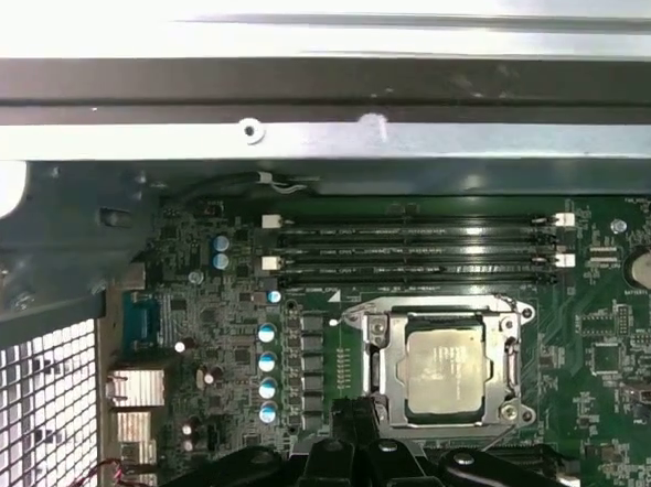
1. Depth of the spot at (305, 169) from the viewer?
0.181 m
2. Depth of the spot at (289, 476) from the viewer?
0.104 m
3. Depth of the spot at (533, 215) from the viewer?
0.232 m
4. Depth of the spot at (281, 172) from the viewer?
0.186 m
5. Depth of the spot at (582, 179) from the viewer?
0.192 m
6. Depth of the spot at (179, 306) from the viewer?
0.226 m
